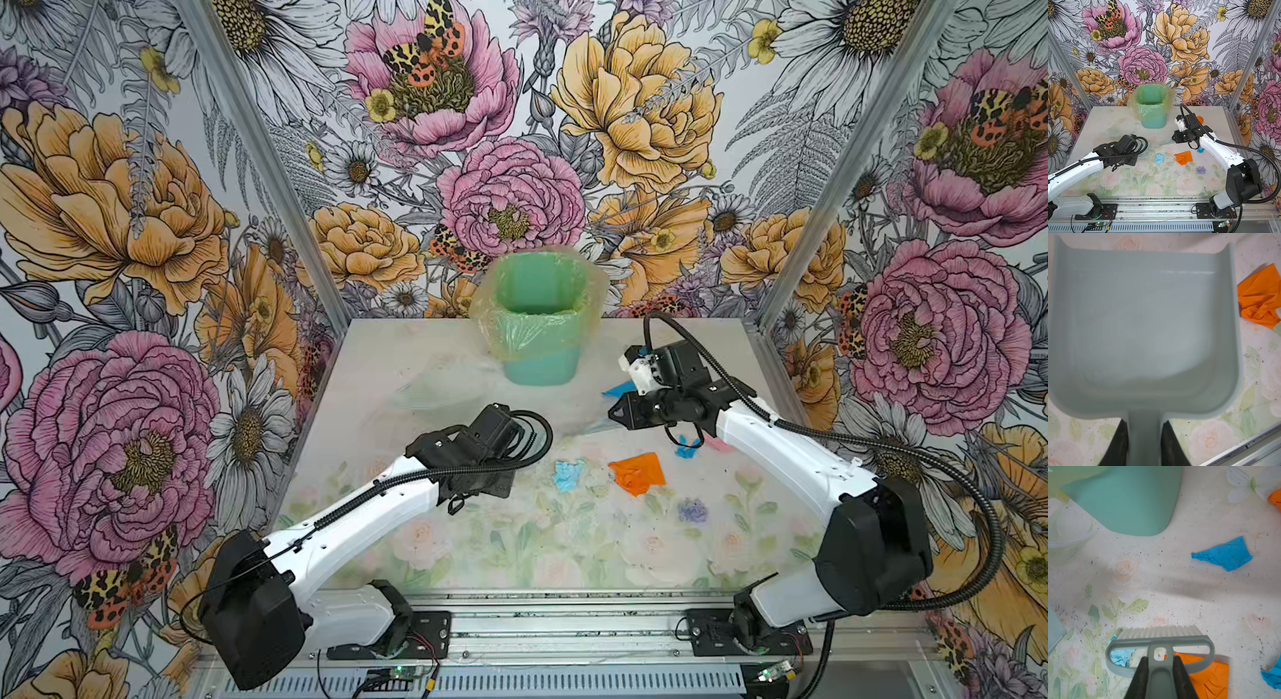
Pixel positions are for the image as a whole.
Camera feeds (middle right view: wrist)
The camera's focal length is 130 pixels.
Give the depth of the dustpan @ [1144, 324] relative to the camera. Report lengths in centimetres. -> 10.2 cm
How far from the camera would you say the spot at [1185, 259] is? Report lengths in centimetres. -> 10.6 cm
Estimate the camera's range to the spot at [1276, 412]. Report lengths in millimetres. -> 289 mm
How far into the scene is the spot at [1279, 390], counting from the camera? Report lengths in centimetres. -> 29.1 cm
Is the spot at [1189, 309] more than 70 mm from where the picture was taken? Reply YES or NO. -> YES
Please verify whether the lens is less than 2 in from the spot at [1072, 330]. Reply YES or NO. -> NO
